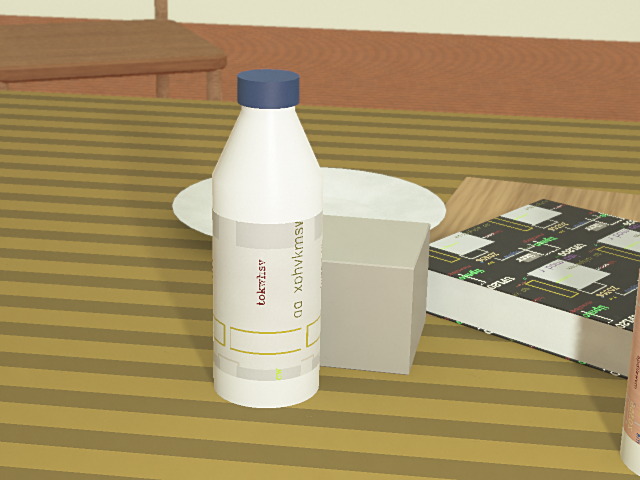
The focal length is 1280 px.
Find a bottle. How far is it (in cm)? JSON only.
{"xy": [267, 249], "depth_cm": 61.4}
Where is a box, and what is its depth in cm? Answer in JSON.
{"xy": [372, 293], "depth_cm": 67.0}
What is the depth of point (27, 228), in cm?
89.8
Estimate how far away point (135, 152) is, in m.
1.092
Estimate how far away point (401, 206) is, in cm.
92.6
